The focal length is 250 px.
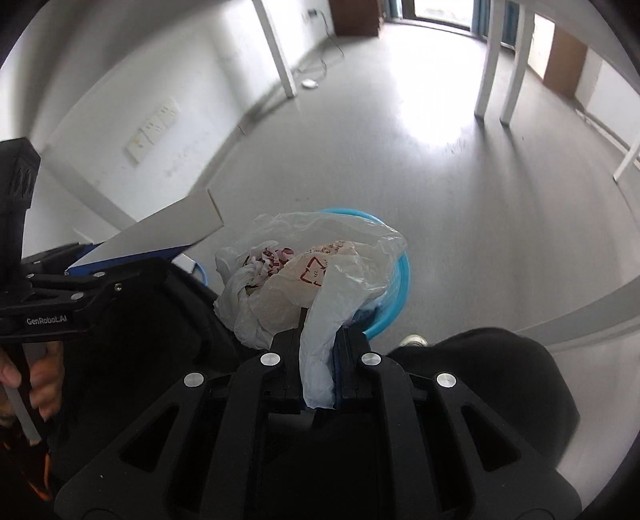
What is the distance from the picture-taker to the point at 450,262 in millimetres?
625

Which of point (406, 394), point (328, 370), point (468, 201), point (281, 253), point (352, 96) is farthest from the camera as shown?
point (352, 96)

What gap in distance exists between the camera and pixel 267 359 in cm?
8.0

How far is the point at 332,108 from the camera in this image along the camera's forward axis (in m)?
1.016

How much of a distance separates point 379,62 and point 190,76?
3.917 ft

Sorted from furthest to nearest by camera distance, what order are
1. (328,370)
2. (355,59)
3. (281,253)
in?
(355,59)
(281,253)
(328,370)

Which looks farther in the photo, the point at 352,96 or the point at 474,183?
the point at 352,96

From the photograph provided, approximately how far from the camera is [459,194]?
0.708 metres

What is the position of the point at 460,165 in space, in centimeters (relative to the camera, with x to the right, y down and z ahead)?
(52.5, -32.8, 75.6)

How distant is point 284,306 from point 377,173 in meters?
0.772

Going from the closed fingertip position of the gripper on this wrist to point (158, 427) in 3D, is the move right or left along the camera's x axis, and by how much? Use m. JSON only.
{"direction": "left", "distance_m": 0.047}

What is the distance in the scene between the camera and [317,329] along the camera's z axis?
0.092 metres

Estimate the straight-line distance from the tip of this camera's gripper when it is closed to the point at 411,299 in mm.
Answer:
543

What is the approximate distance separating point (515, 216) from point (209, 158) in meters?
1.191

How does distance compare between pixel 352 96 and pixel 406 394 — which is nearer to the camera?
pixel 406 394

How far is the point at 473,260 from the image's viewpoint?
61.1 centimetres

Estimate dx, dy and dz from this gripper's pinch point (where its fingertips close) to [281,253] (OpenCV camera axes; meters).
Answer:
(-0.023, -0.037, 0.020)

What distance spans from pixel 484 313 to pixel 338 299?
0.644 m

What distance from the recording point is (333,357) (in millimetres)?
90

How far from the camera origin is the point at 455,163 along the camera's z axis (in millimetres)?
762

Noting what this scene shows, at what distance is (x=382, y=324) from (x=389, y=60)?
166.1 cm

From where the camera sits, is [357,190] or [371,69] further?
[371,69]

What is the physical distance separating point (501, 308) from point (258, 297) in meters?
0.693

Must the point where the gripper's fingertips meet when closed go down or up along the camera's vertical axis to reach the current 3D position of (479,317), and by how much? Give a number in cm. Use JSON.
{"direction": "down", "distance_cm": 13.5}

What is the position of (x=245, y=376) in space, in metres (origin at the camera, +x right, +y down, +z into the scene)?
(-0.023, 0.039, 0.069)

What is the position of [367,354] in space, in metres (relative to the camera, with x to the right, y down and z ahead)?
(0.018, 0.036, 0.082)

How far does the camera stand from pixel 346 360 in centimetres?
8.4
